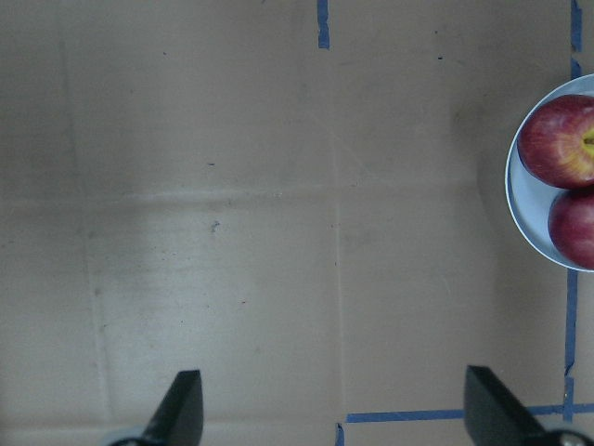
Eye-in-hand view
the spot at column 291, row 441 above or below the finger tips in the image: Below.
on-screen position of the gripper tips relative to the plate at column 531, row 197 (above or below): Below.
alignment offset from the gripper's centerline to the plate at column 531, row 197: Right by 20.6 centimetres, then up by 5.9 centimetres.
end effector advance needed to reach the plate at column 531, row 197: 25.0 centimetres.
